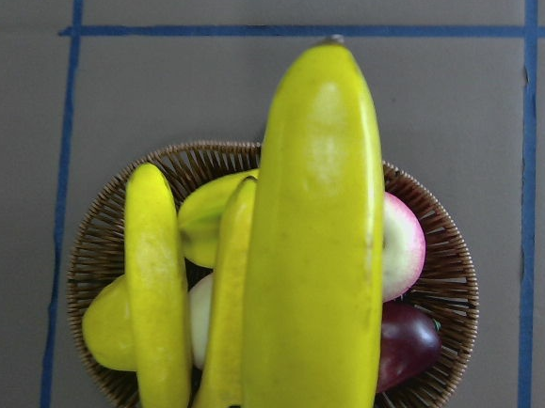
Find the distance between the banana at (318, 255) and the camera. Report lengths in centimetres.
It's 12.9cm away.
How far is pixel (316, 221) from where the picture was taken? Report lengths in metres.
Maybe 0.130m.
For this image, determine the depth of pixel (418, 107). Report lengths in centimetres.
About 37.0cm from the camera.
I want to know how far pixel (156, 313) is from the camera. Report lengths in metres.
Around 0.273m.
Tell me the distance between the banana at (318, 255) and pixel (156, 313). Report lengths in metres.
Roughly 0.176m in a straight line.
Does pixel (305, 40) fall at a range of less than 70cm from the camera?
Yes
